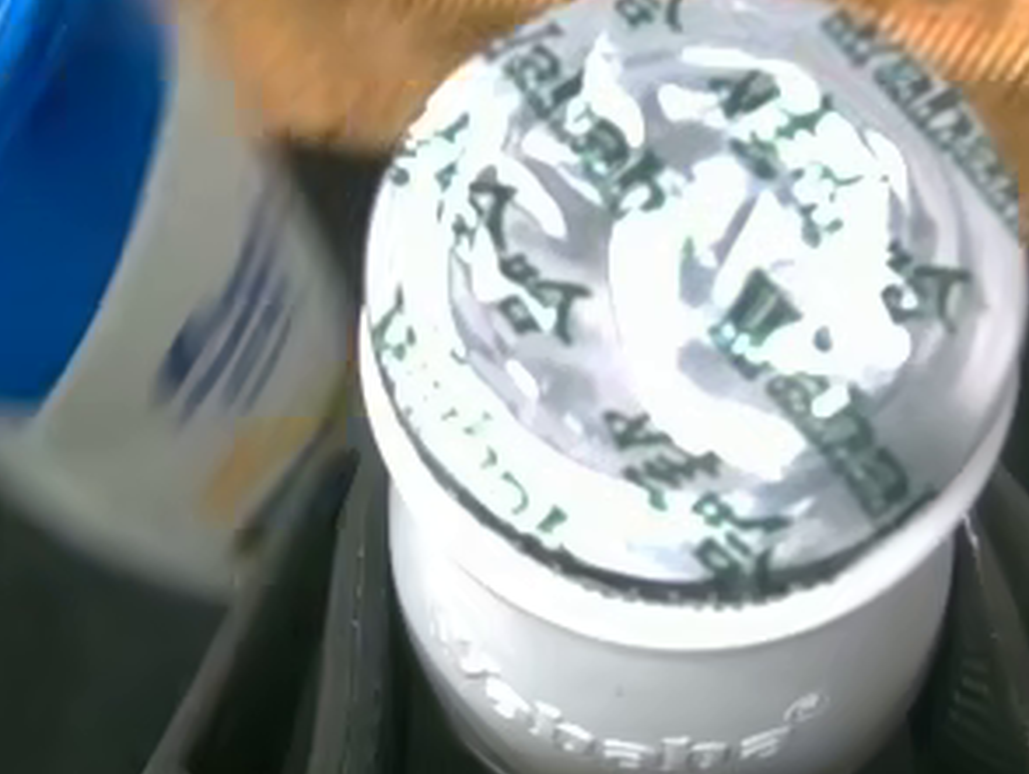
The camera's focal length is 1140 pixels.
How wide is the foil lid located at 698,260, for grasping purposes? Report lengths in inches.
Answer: 1.7 inches
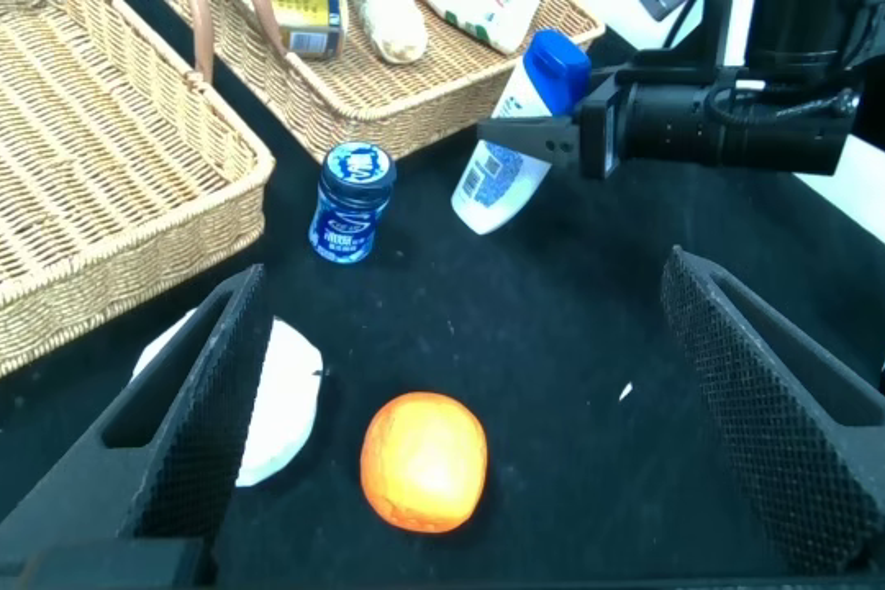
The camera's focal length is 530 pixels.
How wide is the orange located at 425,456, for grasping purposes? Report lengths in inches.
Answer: 2.6 inches
